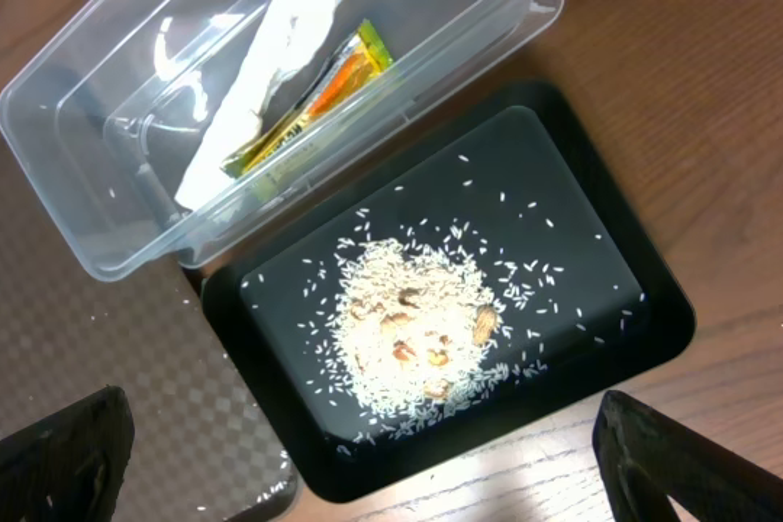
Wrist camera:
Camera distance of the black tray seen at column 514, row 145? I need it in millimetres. approx. 306 mm
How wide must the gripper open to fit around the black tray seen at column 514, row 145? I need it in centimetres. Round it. approx. 20 cm
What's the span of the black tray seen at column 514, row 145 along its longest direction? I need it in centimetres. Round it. approx. 28 cm
